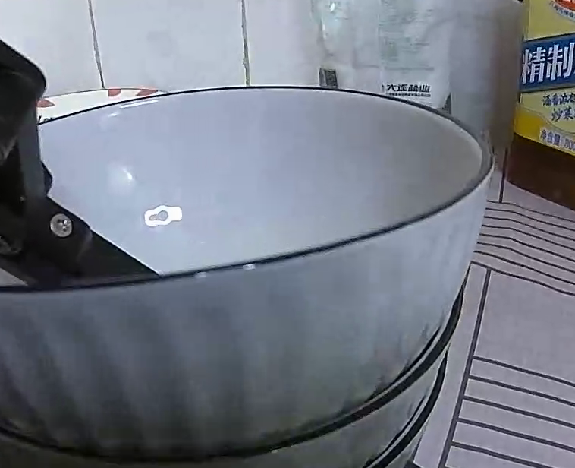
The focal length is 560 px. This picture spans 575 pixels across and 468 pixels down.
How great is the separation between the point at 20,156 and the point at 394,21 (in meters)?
0.294

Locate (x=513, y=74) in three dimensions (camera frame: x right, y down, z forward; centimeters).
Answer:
(16.1, -11.5, 36.8)

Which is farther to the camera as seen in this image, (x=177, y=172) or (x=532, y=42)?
(x=532, y=42)

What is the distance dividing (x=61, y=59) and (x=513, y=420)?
1.634ft

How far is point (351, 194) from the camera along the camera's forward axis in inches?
5.54

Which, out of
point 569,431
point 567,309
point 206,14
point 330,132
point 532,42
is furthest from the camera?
point 206,14

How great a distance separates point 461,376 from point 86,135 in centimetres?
14.8

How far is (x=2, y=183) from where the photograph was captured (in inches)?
3.88

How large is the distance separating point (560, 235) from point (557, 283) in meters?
0.049

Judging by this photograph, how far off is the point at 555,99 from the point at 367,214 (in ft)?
0.731

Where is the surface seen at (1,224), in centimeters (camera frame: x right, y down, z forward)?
(-5.6, -0.3, 10.3)

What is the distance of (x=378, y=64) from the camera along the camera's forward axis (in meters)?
0.346

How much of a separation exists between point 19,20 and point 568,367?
546mm

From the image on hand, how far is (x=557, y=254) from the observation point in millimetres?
270

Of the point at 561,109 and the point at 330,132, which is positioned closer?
the point at 330,132

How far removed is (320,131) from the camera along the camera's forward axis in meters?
0.143

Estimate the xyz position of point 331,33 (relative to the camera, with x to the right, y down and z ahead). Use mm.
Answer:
(32, -130, 353)

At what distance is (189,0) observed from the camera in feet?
1.421

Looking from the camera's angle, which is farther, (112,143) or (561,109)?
(561,109)

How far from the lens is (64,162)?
0.461ft

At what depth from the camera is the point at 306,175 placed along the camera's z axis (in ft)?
0.488

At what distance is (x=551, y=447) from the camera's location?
0.534 ft

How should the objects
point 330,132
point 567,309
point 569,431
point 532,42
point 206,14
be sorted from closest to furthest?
point 330,132 < point 569,431 < point 567,309 < point 532,42 < point 206,14
